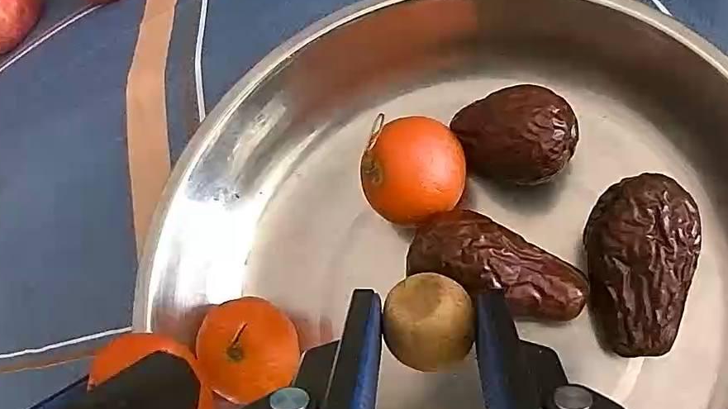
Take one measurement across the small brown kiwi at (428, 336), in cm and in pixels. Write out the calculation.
Actual size ~ 2.5 cm
Endpoints: (428, 273), (428, 373)
Apparent size = 373 - 273 = 100 px
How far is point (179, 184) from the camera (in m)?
0.171
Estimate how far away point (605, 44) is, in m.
0.172
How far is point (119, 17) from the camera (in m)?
0.264
